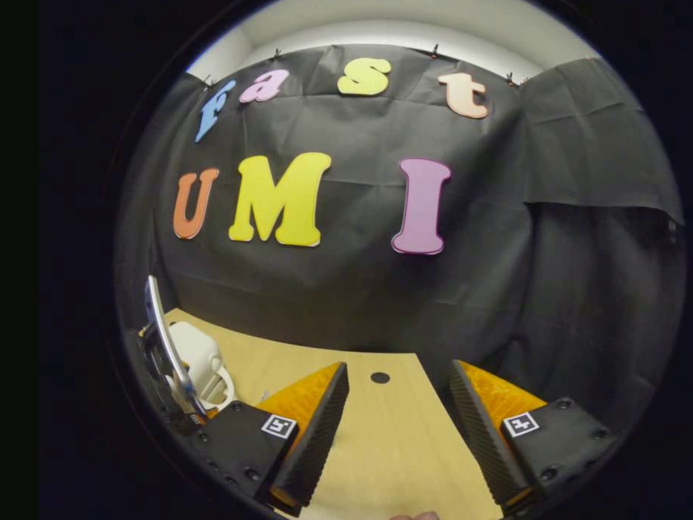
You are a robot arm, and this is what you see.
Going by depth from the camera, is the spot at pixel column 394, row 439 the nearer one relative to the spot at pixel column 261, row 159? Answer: Yep
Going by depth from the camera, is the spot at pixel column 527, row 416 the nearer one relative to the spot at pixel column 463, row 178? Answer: Yep
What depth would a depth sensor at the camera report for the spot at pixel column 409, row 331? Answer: Roughly 28.9 inches
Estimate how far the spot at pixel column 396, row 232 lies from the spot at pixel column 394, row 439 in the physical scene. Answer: Roughly 23.7 inches
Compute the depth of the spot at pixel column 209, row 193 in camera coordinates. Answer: Roughly 28.9 inches
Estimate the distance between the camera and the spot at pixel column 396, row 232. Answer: Roughly 27.3 inches
